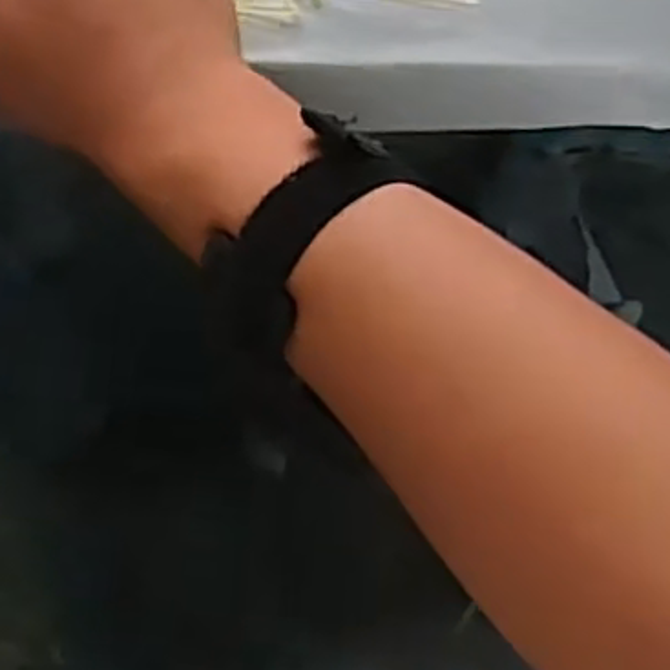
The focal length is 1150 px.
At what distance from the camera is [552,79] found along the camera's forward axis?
1.390 ft

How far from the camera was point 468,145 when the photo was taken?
1.470 metres

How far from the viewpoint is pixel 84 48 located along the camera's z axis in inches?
13.86

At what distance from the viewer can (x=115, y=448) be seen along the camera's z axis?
124.9cm

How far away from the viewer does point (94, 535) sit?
4.037 ft

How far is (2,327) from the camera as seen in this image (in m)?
1.237

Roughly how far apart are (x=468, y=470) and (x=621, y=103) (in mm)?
190

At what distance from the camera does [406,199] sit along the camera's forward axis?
1.040ft

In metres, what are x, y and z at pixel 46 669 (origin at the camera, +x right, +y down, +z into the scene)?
(-0.137, 0.156, 0.552)

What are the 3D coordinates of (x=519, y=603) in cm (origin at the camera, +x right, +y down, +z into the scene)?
(4.1, 6.1, 28.7)

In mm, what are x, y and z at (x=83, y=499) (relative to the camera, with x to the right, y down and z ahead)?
(-270, 175, 1237)

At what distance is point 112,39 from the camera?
1.156ft

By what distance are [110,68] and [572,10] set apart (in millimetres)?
196

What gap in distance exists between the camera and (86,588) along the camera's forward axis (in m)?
1.219

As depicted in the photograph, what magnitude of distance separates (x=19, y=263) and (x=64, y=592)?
1.146 ft
